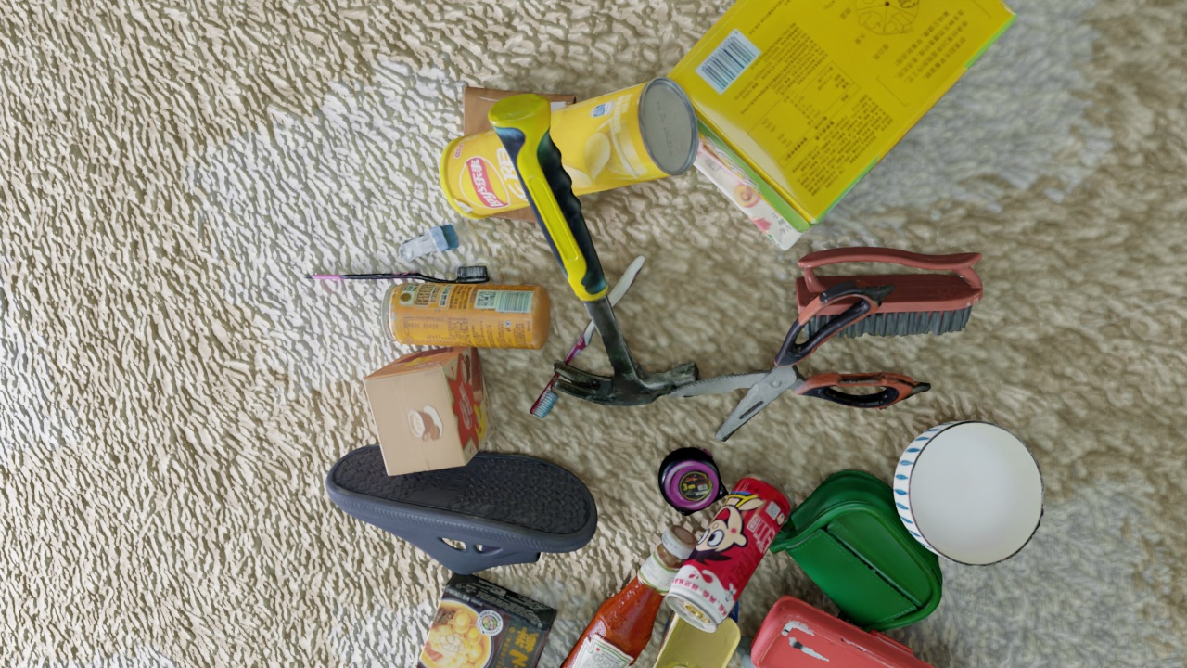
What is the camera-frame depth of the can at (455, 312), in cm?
77.7
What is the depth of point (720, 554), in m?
0.71
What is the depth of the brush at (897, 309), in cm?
69.5
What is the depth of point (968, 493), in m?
0.68
